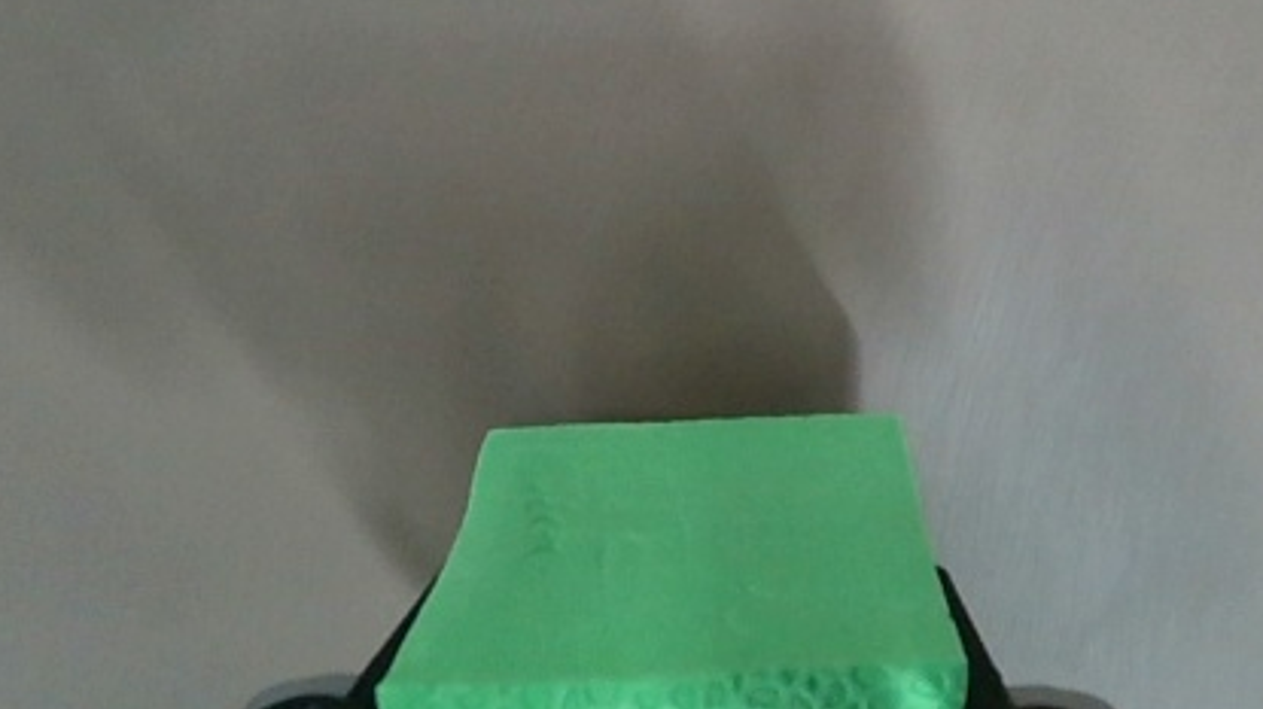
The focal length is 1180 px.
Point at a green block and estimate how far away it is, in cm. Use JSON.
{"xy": [671, 698], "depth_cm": 11.4}
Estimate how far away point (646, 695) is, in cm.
11.4
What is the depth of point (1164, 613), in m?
0.199
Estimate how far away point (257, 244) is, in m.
0.172
